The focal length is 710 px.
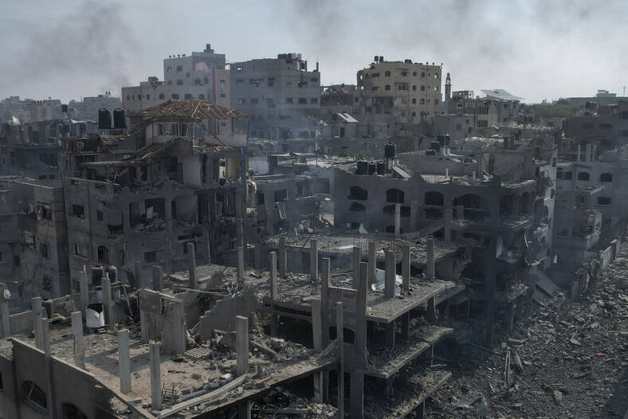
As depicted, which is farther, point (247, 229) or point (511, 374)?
point (247, 229)

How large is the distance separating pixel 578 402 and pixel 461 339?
7.53 meters

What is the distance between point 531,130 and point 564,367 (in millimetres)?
32467

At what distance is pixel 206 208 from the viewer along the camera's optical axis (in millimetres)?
42299

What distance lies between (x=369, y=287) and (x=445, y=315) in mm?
9125

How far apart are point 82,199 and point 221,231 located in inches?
307

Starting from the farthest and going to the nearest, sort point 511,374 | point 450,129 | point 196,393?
point 450,129, point 511,374, point 196,393

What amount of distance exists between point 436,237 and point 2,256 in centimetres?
2796

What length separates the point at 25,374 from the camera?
74.2ft

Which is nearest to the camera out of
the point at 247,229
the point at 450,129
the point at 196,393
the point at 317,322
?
the point at 196,393

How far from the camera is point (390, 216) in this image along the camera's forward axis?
4434 centimetres

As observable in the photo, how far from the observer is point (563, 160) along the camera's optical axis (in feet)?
205

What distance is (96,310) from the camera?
87.0 ft

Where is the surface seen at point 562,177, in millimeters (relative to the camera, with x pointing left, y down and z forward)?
(-20677, -2721, 57677)

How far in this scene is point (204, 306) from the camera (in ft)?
87.6

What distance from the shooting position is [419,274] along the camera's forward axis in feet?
116

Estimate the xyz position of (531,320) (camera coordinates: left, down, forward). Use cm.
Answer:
(-1318, 671, 4158)

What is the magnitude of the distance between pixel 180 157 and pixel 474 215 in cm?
1762

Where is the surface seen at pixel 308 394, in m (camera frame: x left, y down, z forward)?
(0.18, 6.43, 24.31)

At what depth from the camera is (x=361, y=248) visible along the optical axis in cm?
3634

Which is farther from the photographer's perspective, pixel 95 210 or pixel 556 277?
pixel 556 277

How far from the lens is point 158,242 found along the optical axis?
39644mm

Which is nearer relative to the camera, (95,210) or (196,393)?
(196,393)
